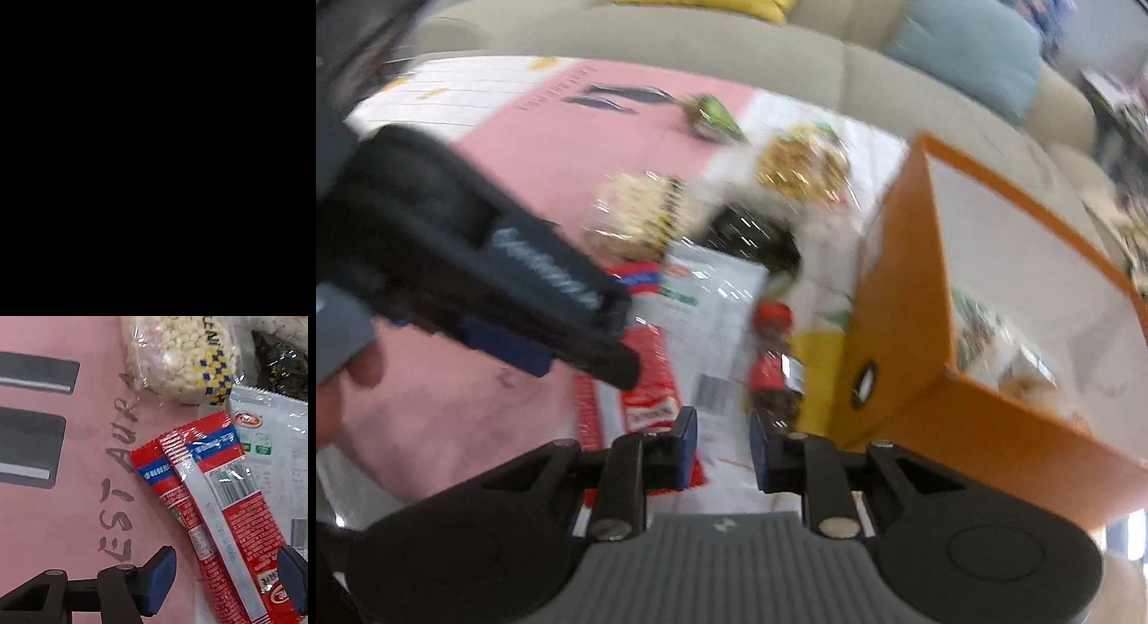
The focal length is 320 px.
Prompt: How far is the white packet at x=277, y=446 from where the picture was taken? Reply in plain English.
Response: 192 millimetres from the camera.

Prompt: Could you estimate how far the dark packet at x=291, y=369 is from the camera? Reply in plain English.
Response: Depth: 214 millimetres.

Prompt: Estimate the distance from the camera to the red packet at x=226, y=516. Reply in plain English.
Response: About 166 millimetres.

